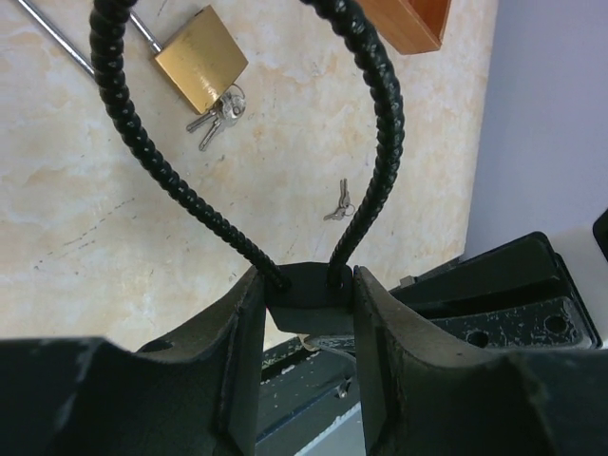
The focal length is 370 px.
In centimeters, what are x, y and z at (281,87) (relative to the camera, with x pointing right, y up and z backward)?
(-2.3, 12.0, -31.5)

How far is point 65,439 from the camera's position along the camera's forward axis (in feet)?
0.105

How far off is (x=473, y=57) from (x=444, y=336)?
63.4 cm

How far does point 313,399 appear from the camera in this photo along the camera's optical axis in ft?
1.423

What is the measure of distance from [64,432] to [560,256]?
0.210 meters

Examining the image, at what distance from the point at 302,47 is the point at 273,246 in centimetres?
17.9

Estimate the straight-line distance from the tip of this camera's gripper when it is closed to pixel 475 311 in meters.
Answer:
0.090

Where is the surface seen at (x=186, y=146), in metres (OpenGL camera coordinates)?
(-0.087, 0.058, -0.263)

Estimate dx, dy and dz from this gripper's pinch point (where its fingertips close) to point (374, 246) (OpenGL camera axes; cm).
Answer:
(8.3, -0.4, -32.7)

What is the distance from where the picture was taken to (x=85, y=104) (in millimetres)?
212

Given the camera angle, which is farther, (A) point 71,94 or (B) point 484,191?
(B) point 484,191

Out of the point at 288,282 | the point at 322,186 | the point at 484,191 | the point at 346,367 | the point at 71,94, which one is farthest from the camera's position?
the point at 484,191

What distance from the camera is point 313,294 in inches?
5.28

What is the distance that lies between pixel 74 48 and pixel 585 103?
70.7cm

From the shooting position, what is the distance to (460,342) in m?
0.078

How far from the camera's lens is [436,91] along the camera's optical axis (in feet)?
1.705

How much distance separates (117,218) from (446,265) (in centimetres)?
58.8

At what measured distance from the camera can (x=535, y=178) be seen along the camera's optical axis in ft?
2.153

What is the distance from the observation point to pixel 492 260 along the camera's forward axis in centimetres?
18.5

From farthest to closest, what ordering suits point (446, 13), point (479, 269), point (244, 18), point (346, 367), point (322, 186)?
1. point (346, 367)
2. point (446, 13)
3. point (322, 186)
4. point (244, 18)
5. point (479, 269)

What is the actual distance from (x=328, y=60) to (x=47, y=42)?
0.229 metres

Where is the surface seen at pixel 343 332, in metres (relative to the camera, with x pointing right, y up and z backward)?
(0.014, -0.042, -0.151)

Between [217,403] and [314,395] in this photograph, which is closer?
[217,403]

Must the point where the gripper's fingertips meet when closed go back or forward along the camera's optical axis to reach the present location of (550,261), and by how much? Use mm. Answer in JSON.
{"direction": "forward", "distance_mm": 24}

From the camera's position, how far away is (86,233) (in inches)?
8.90

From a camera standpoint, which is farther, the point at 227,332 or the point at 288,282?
the point at 288,282

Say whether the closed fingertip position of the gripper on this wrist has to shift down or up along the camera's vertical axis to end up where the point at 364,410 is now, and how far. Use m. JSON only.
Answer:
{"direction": "down", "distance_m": 0.035}
